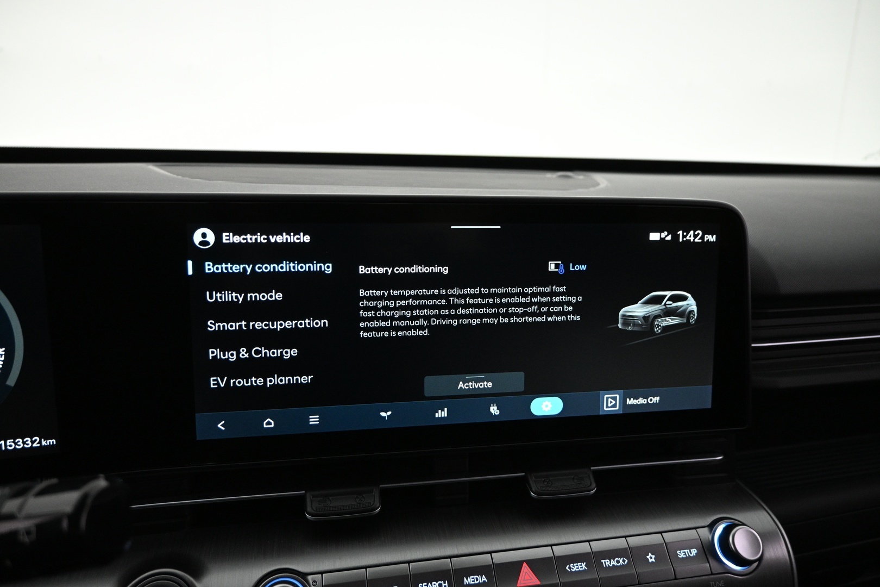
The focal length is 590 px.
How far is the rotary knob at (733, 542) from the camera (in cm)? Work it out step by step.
Edges: (712, 544), (762, 544)
Real size: about 2.7 cm
Size in the image = 762 - 712 = 50 px
Depth = focal length * real size / size in the image = 590 * 2.7 / 50 = 31.9 cm
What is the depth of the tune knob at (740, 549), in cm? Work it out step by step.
Edges: (736, 521), (736, 571)
Real size: about 2.8 cm
Size in the image = 571 - 521 = 50 px
Depth = focal length * real size / size in the image = 590 * 2.8 / 50 = 33.0 cm
